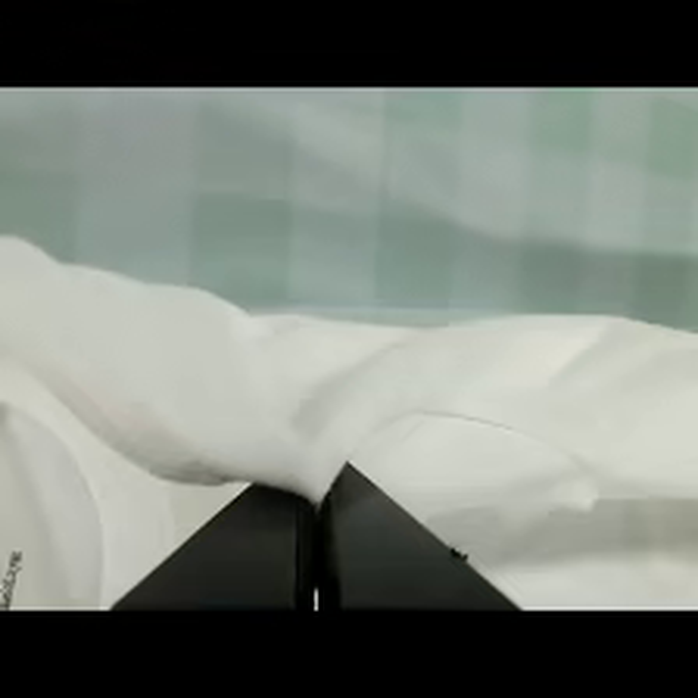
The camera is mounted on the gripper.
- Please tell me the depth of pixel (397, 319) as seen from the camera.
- Approx. 31.6 cm.
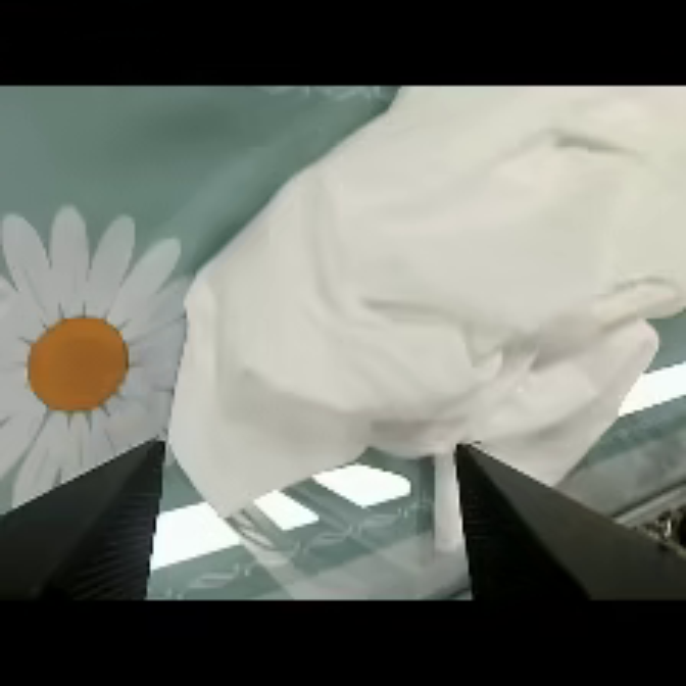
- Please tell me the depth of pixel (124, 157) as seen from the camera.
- Approx. 27.3 cm.
